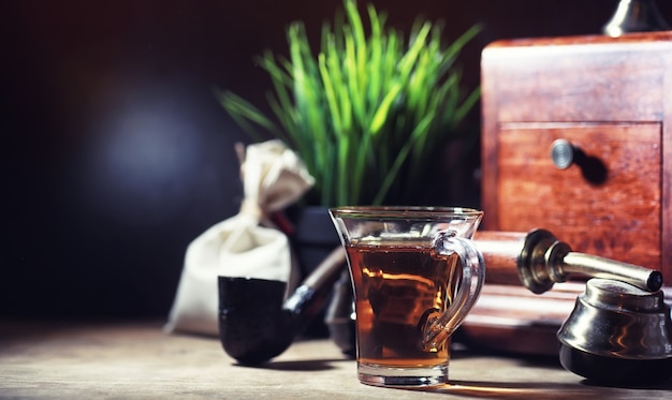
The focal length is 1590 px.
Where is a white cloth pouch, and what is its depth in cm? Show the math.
Location: (243, 239)
Endpoints: (185, 331), (294, 153)
Apparent span = sqrt((294 - 185)^2 + (331 - 153)^2) = 209 px
Actual span: about 13.6 cm
Distance from the camera = focal length * actual span / apparent span = 1590 * 13.6 / 209 = 103.5 cm
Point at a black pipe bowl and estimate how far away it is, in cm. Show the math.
Location: (252, 319)
Endpoints: (243, 278), (264, 361)
Apparent span = sqrt((264 - 243)^2 + (361 - 278)^2) = 86 px
Actual span: about 4.9 cm
Distance from the camera = focal length * actual span / apparent span = 1590 * 4.9 / 86 = 90.6 cm
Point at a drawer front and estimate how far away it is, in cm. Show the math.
Location: (584, 189)
Endpoints: (498, 161), (659, 210)
Apparent span = sqrt((659 - 498)^2 + (210 - 161)^2) = 168 px
Actual span: about 9.9 cm
Distance from the camera = focal length * actual span / apparent span = 1590 * 9.9 / 168 = 93.7 cm
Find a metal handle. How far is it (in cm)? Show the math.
Location: (554, 262)
Endpoints: (477, 245), (661, 281)
Apparent span = sqrt((661 - 477)^2 + (281 - 245)^2) = 187 px
Actual span: about 10.6 cm
Distance from the camera = focal length * actual span / apparent span = 1590 * 10.6 / 187 = 90.1 cm
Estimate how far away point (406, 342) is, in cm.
82.3
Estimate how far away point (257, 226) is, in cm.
104.1
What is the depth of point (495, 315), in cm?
94.7
